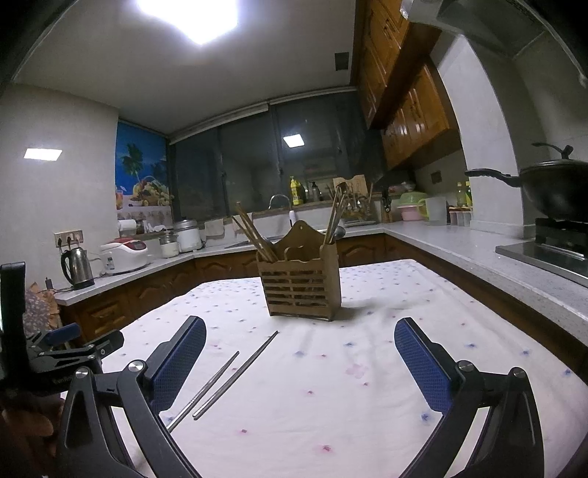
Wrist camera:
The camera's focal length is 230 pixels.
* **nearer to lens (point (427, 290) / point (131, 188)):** point (427, 290)
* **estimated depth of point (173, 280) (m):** 1.40
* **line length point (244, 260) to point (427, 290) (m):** 1.34
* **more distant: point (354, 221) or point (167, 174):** point (167, 174)
